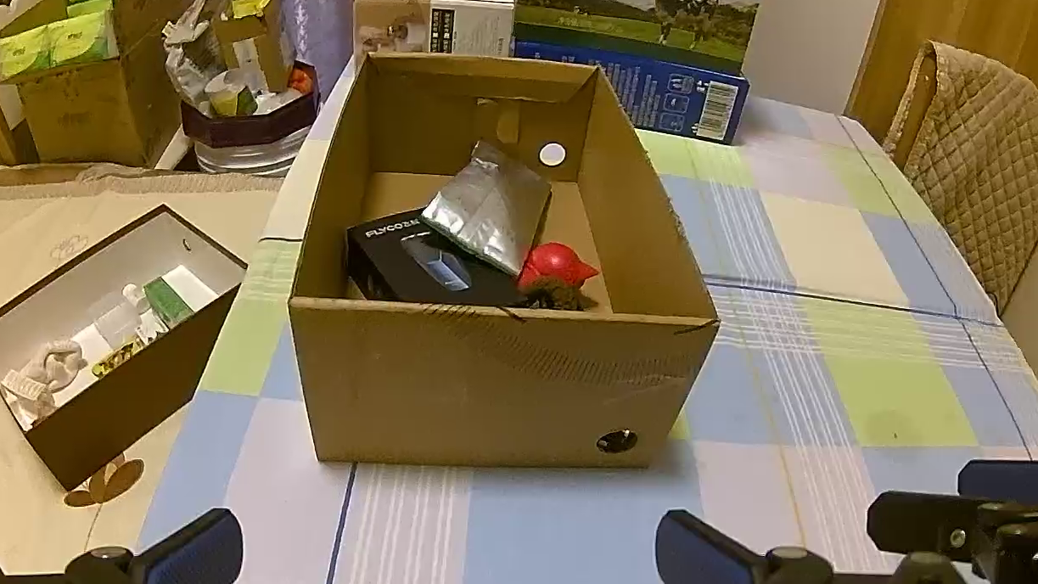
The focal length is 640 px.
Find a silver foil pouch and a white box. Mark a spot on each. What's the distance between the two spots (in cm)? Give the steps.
Silver foil pouch: at (487, 206), depth ≈ 45.2 cm
White box: at (434, 11), depth ≈ 62.6 cm
Offset across the image ≈ 27.7 cm
Depth offset = 62.6 − 45.2 = 17.4 cm
Total distance = √(offset across the image² + depth offset²) = √(27.7² + 17.4²) = 32.7 cm
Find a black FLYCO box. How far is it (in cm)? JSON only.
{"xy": [406, 265], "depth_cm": 43.4}
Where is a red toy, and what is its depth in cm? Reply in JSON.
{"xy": [556, 265], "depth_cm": 45.4}
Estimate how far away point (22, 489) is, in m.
0.625
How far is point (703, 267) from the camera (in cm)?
53.1
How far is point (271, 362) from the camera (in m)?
0.432
